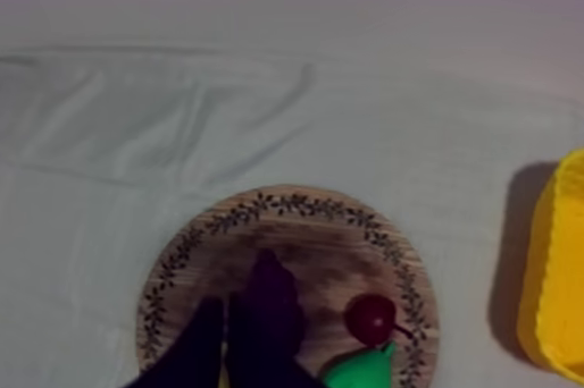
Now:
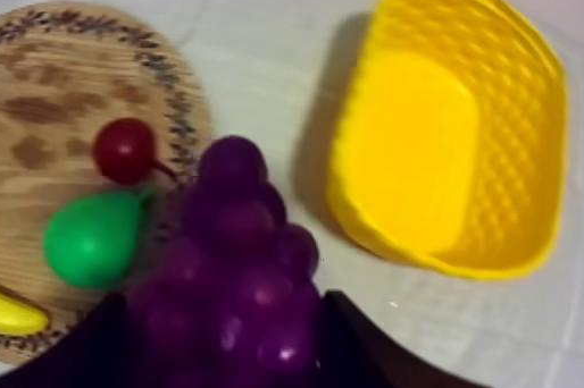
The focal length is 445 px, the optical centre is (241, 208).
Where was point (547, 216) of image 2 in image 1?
out of view
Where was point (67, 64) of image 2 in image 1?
[304, 242]
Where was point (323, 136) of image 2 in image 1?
[508, 283]
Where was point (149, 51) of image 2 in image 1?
[374, 230]
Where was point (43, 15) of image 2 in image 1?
[273, 198]
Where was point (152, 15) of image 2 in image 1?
[367, 192]
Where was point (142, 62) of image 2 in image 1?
[371, 241]
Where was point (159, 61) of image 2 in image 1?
[384, 239]
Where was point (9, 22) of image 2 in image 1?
[241, 204]
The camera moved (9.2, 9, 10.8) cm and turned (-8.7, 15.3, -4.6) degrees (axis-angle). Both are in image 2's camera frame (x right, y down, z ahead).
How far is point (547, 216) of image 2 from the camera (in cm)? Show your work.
Same point in image 1: out of view, so can't triangulate
Estimated depth ≈ 26.3 cm
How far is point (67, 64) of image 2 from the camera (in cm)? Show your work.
Same point in image 1: (304, 242)
Lens distortion: too large to triangulate
Estimated depth ≈ 34.2 cm
